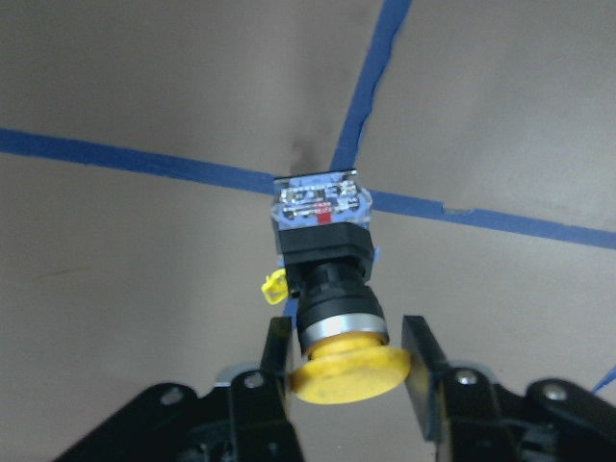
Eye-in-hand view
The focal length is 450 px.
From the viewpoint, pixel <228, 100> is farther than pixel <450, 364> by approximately 5.4 cm.
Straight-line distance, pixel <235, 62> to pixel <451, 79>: 8.5 cm.
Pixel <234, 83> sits 16.9 cm from the camera.
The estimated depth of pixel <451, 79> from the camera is 17.9 cm.
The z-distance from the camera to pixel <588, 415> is 9.4 cm.
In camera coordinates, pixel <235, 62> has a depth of 16.4 cm.
